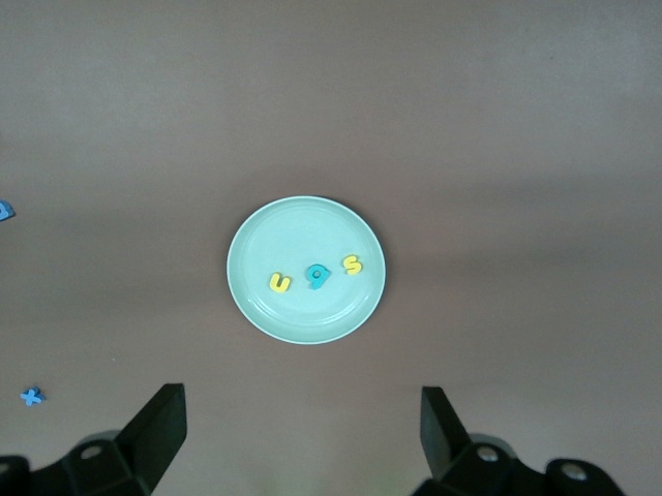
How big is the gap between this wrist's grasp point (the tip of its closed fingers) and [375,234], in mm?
362

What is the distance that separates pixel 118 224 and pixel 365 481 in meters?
0.53

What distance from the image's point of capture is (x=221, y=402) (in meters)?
0.59

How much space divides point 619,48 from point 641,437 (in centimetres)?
55.3

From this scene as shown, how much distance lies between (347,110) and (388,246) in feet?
0.57

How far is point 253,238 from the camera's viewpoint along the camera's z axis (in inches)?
19.94

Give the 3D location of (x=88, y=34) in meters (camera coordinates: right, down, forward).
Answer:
(-0.276, -0.242, 0.445)

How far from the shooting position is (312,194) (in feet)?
1.63

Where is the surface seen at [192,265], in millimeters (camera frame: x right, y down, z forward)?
(-186, 20, 527)

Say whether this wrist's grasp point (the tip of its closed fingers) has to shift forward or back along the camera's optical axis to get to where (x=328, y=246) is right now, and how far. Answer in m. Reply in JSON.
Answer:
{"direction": "forward", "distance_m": 0.350}

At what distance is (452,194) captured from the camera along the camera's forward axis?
0.49 meters

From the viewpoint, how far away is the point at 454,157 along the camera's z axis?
0.48 metres

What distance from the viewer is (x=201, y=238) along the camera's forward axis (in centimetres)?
51.6

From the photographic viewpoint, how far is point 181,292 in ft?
1.77

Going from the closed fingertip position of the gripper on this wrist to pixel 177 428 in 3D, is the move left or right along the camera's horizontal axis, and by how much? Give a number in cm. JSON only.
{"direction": "left", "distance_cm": 4.5}

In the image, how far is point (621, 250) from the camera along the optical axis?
514mm

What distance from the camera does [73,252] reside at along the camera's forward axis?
1.720 ft

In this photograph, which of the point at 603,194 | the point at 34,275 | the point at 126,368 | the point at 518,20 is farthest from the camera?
the point at 126,368

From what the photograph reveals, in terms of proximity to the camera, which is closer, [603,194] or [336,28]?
[336,28]

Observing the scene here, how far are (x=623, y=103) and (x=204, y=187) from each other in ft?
1.66

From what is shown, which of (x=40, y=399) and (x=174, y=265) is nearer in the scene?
(x=174, y=265)

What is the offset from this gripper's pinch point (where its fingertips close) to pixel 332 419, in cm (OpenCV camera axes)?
(0.9, 19.4, 43.4)

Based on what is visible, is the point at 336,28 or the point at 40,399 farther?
the point at 40,399

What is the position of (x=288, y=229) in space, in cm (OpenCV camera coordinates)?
(-5.8, -2.5, 50.7)

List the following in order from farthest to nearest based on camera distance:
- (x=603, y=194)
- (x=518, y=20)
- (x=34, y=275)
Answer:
(x=34, y=275) > (x=603, y=194) > (x=518, y=20)

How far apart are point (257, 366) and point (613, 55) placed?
588mm

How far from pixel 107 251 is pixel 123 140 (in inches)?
5.86
